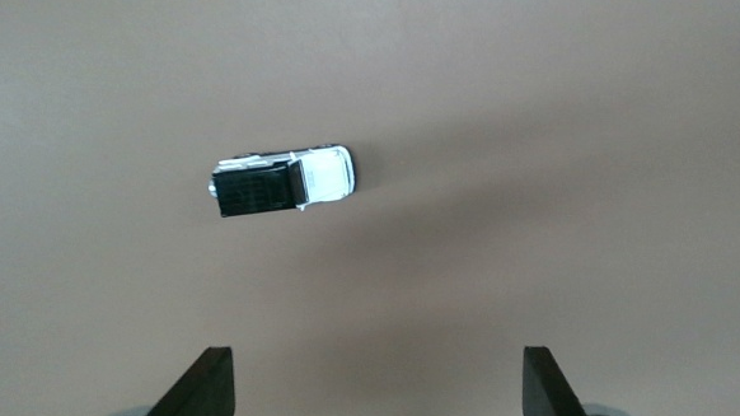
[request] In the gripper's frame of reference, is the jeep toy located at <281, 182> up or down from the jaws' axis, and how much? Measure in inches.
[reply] Move 1.1 inches up.
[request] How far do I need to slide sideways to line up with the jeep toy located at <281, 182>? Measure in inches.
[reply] That's 4.2 inches left.
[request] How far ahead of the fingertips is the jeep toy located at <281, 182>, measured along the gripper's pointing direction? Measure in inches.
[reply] The jeep toy located at <281, 182>: 11.2 inches.
